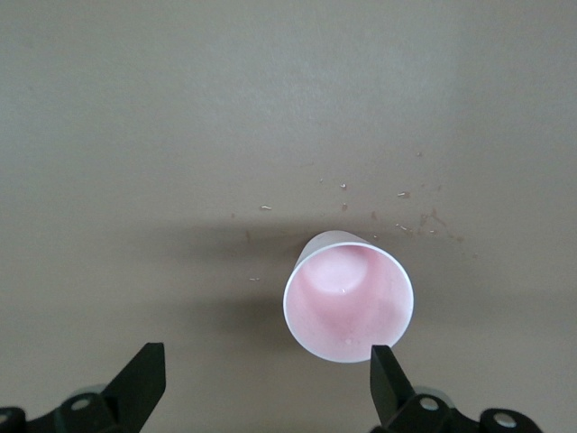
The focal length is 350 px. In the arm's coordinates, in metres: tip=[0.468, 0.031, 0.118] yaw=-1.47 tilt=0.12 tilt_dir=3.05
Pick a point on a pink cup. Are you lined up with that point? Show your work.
Pink cup: at (347, 304)
Where the gripper would land: (282, 264)
Gap right in the picture ≈ 0.052 m
Gap up in the picture ≈ -0.026 m
Picture right, in the arm's axes = (cos(yaw), sin(yaw)) = (cos(-1.47), sin(-1.47)) = (0.101, -0.995)
Picture up, in the arm's axes = (-sin(yaw), cos(yaw)) = (0.995, 0.101)
Move = gap right · picture right + gap up · picture up = 0.052 · (0.101, -0.995) + (-0.026) · (0.995, 0.101) = (-0.021, -0.054) m
Goal = tip + move = (0.468, 0.031) + (-0.021, -0.054) = (0.447, -0.023) m
Distance to move = √((-0.021)² + (-0.054)²) = 0.058 m
Lined up (within 0.02 m)? 0.058 ≥ 0.02, so no
